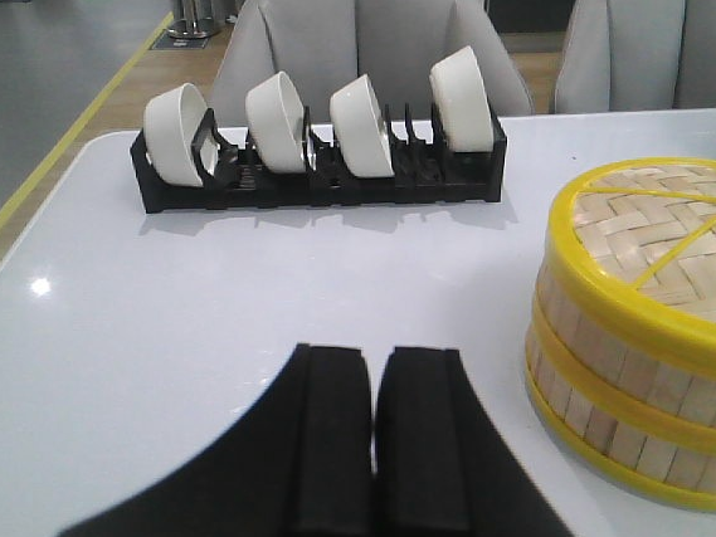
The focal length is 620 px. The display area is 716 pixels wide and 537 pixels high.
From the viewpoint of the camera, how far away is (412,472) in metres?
0.084

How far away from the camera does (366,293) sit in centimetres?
57.9

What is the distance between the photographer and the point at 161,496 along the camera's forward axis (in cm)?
7.5

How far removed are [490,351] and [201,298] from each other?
267 mm

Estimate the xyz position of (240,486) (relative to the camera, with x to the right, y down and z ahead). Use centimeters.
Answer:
(-1.4, 2.7, 7.8)

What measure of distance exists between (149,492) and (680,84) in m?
1.151

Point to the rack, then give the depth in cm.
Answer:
(322, 188), 69.0 cm

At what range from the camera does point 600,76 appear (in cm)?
96.3

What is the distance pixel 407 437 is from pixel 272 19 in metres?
0.946

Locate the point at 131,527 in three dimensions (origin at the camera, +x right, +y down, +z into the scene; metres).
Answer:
(-0.024, 0.028, 0.069)

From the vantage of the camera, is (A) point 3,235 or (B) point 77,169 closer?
(B) point 77,169

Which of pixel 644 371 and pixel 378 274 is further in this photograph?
pixel 378 274

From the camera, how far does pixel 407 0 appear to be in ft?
3.108

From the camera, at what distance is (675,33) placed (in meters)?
0.992

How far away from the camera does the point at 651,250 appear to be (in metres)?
0.369

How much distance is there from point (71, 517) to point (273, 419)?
1.269 ft

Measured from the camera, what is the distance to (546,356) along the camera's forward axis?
0.432 meters
